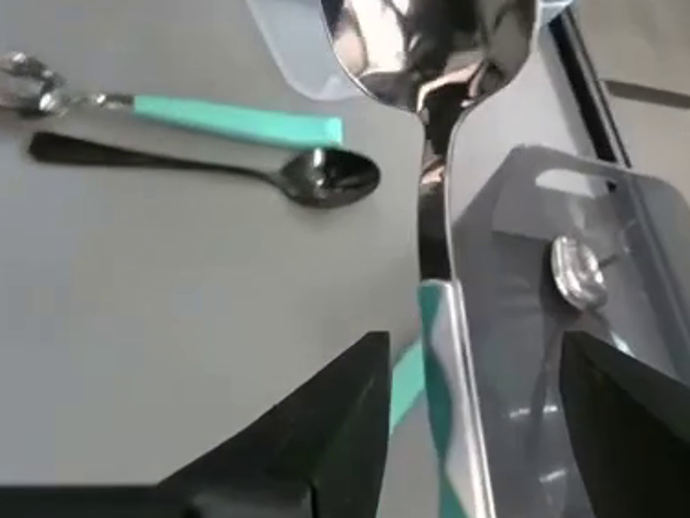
Depth estimate for the surface at (8, 210), please.
Options: 0.46m | 0.29m | 0.18m
Answer: 0.29m
Depth estimate for the surface at (674, 19), please.
Options: 2.27m | 1.21m
Answer: 2.27m
Depth estimate for the surface at (645, 261), please.
Options: 0.37m | 0.21m | 0.65m | 1.13m
Answer: 0.37m
Depth estimate for the surface at (114, 68), please.
Options: 0.19m | 0.11m | 0.33m | 0.57m
Answer: 0.33m
Depth estimate for the surface at (114, 89), please.
Options: 0.69m | 0.47m | 0.23m | 0.33m
Answer: 0.33m
Depth estimate for the surface at (274, 373), please.
Options: 0.08m | 0.15m | 0.58m | 0.30m
Answer: 0.30m
Tell me the distance between the camera and the surface at (522, 480).
Options: 0.51m | 0.32m | 0.83m
Answer: 0.32m
